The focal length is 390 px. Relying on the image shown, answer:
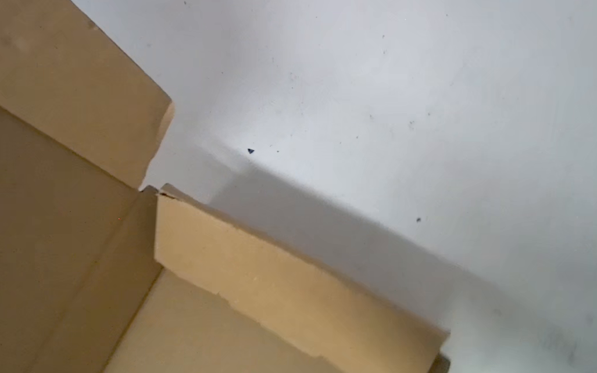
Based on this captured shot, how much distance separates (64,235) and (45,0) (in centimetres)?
9.2

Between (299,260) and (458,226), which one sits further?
(458,226)

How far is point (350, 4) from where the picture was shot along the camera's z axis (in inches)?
11.73

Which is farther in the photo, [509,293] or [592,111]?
[592,111]

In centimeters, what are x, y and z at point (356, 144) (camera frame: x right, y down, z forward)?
(4.0, -2.6, 26.0)

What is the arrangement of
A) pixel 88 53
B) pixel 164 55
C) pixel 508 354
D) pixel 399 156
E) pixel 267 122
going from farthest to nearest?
pixel 164 55, pixel 267 122, pixel 399 156, pixel 508 354, pixel 88 53

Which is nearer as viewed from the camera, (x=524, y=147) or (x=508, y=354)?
(x=508, y=354)

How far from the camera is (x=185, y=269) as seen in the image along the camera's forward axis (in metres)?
0.234

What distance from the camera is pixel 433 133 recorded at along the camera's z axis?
25.4cm

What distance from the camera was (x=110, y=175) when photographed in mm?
197

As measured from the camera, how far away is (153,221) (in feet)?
0.762

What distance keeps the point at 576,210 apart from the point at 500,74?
0.098 meters

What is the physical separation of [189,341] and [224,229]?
0.259 feet

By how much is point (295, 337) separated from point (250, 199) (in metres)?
0.086

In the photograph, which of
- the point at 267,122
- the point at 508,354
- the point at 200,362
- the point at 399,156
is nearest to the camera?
the point at 508,354

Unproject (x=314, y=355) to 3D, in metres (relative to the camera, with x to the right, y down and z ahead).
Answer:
(0.010, 0.088, 0.218)

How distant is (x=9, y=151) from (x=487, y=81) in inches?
10.49

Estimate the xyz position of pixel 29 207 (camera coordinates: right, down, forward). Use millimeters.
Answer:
(-108, 8, 169)

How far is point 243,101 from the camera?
0.929ft

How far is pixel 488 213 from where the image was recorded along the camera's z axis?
232 millimetres

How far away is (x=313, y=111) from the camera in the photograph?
0.273 meters

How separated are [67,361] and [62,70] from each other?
0.138 metres

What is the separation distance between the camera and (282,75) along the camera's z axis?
0.938 ft
